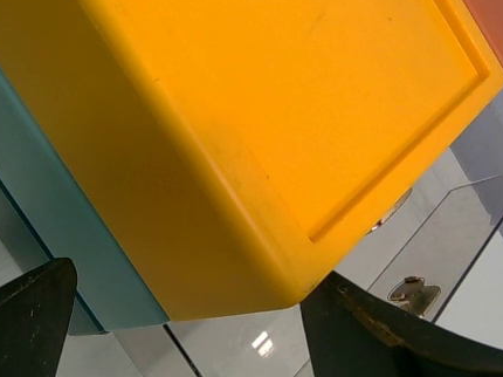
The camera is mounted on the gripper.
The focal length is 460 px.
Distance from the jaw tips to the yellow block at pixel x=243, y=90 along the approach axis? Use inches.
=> about 0.9 inches
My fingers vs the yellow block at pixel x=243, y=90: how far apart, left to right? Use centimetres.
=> 1.7 centimetres to the right
